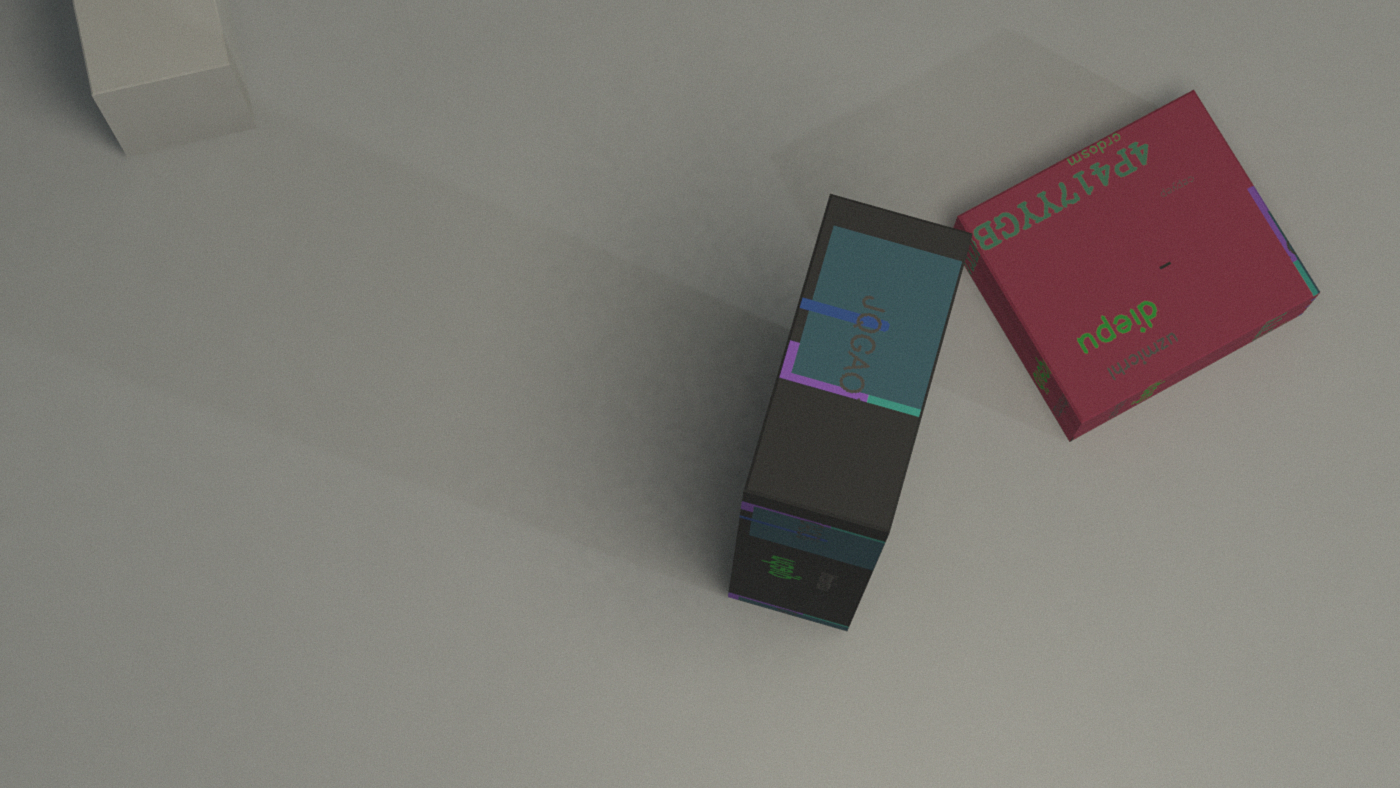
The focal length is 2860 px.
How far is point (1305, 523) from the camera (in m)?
0.92
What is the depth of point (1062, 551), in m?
0.91
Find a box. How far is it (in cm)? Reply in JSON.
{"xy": [845, 410], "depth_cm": 74.6}
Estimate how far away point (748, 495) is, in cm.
74.4
